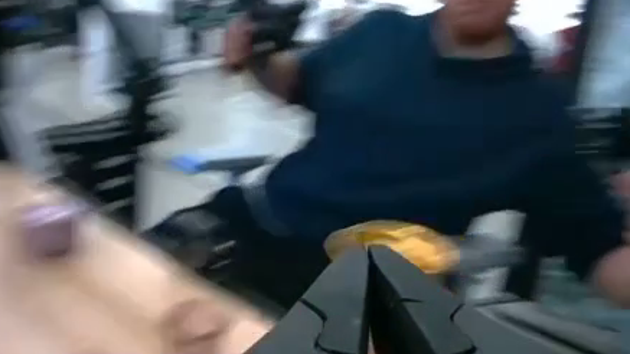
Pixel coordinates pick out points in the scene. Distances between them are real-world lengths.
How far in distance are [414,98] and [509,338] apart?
0.578 m

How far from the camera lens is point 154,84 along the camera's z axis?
89.2cm

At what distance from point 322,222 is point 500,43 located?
1.110 feet

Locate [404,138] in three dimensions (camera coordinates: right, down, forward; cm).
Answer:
(11.9, -5.1, 62.1)

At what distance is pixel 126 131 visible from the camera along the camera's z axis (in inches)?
34.59

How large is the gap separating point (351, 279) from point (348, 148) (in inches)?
22.53

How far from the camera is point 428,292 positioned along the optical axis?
0.078 m

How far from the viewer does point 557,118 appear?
59.1 centimetres

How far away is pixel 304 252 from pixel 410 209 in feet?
0.532

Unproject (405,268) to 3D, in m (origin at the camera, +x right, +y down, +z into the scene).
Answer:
(0.017, 0.017, 0.089)

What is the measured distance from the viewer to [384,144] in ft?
2.074

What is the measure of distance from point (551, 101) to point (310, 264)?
0.388 m

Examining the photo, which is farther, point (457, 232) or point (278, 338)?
point (457, 232)

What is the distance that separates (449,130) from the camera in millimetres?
605

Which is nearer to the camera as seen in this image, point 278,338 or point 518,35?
point 278,338

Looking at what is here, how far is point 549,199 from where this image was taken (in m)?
0.599

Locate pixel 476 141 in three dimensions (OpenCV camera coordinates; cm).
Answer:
(20.9, -4.6, 60.1)

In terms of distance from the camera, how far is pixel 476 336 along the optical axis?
0.063 meters

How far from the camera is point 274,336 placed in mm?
65

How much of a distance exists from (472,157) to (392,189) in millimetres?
112
